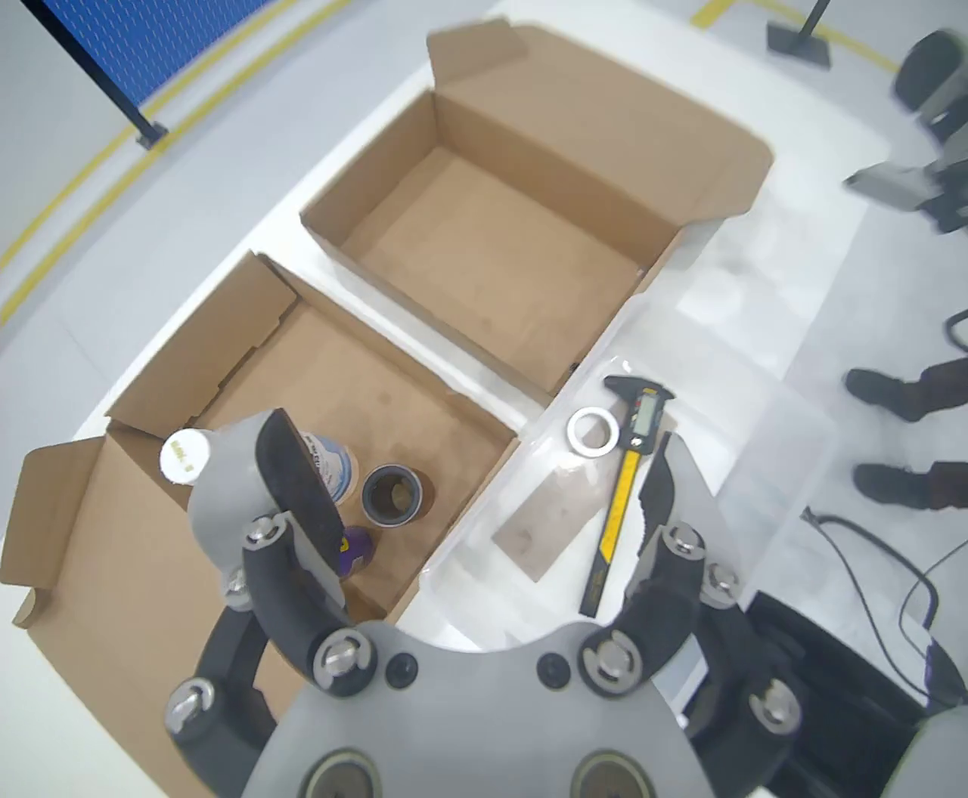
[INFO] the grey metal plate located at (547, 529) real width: 58 millimeters
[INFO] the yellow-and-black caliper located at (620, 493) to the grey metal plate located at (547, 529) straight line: 77 millimeters
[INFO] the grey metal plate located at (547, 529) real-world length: 131 millimeters
